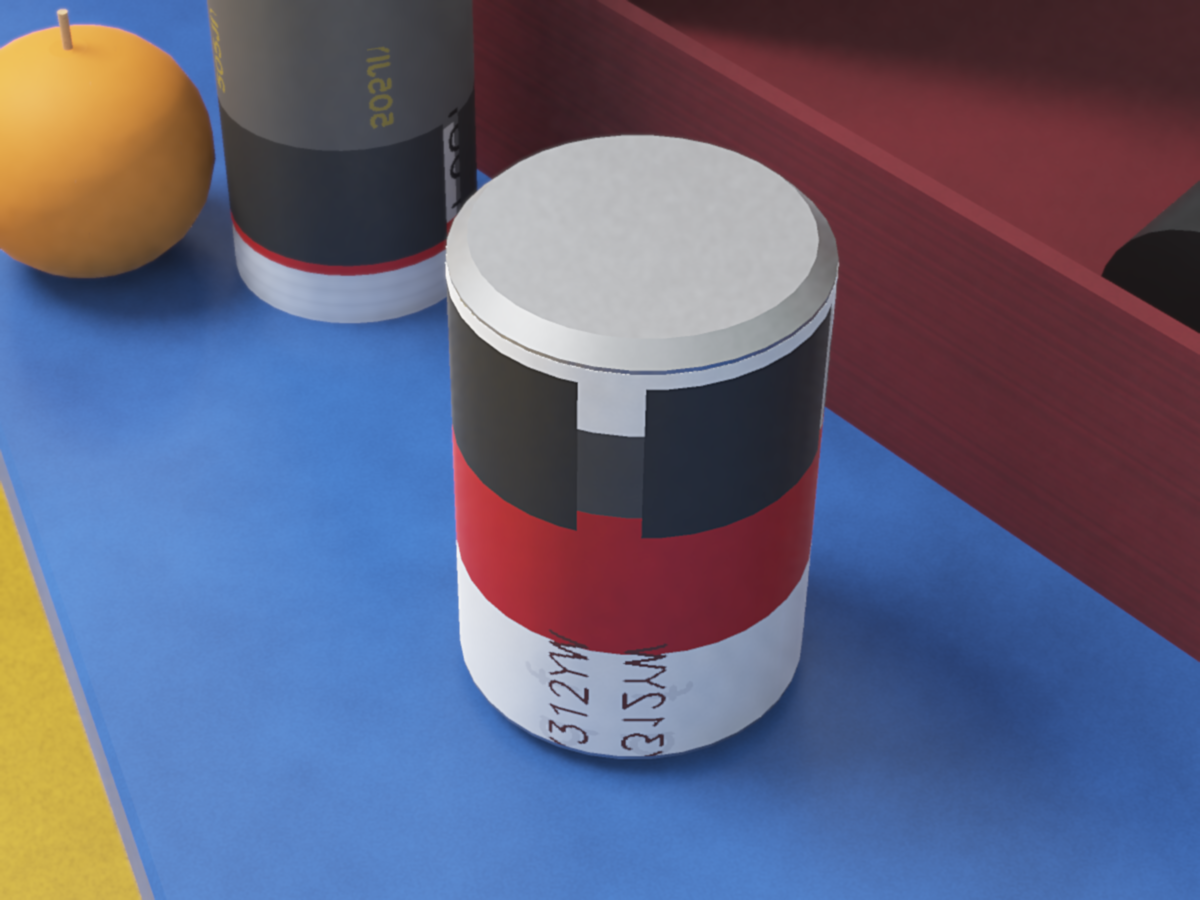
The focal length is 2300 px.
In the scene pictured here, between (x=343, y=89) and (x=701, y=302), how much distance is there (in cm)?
16.3

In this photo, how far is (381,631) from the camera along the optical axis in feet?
1.658

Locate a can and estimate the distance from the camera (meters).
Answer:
[636, 439], 0.417 meters

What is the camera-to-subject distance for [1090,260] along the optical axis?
0.609 meters

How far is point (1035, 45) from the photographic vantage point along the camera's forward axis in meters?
0.693

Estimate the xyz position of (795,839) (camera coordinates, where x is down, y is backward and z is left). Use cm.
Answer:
(7.8, -46.2, -3.9)

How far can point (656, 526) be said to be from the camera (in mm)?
431

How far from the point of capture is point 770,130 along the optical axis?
1.761 feet

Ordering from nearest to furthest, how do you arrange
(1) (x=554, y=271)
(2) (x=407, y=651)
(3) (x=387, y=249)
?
(1) (x=554, y=271)
(2) (x=407, y=651)
(3) (x=387, y=249)

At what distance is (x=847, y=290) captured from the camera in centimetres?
54.0

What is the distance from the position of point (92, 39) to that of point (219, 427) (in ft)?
0.347

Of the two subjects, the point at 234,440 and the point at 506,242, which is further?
the point at 234,440

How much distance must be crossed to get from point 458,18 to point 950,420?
15.2cm

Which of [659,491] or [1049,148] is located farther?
[1049,148]

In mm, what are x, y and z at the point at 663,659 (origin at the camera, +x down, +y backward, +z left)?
(41, -454, -13)

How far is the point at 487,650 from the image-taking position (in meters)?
0.474

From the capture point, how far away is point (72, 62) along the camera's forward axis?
0.569m

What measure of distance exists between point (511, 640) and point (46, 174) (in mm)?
186
